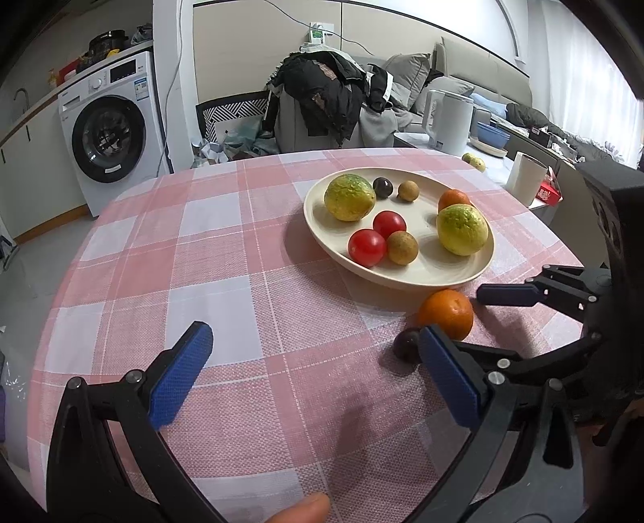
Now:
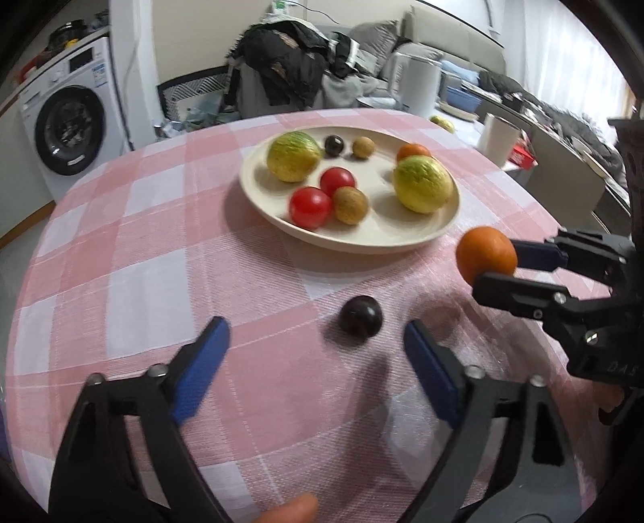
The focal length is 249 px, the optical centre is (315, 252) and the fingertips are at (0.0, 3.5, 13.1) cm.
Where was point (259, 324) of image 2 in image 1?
[321, 348]
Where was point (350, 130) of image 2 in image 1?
[396, 173]
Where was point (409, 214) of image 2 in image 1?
[450, 256]
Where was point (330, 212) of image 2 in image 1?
[385, 253]
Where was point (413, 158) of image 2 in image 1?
[455, 206]
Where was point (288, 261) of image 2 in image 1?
[348, 295]
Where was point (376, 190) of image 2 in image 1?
[422, 233]
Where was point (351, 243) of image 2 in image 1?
[403, 282]
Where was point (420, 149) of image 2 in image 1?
[460, 195]
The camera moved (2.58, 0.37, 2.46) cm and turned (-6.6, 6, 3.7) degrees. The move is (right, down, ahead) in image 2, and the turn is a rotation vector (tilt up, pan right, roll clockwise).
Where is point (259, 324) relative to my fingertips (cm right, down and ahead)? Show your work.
Match in image 1: (321, 348)
Lens distortion: too large to triangulate
Estimated depth ~ 14.6 cm
Right of the camera ~ -3.5 cm
Down from the camera ~ 4.4 cm
From the fingertips = (right, down, depth) - fingertips = (-3.5, 4.4, 14.6) - (0.0, 3.5, 13.1) = (-3.5, 0.9, 1.5) cm
Would closing now pinch that exact spot? maybe
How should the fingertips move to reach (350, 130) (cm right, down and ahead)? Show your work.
Match in image 1: (396, 173)
Lens distortion: too large to triangulate
Estimated depth ~ 27.8 cm
Right of the camera ~ 4.3 cm
Down from the camera ~ -15.0 cm
From the fingertips = (right, down, depth) - fingertips = (4.3, -15.0, 27.8) - (0.0, 3.5, 13.1) = (4.3, -18.5, 14.7) cm
Would closing now pinch that exact spot? no
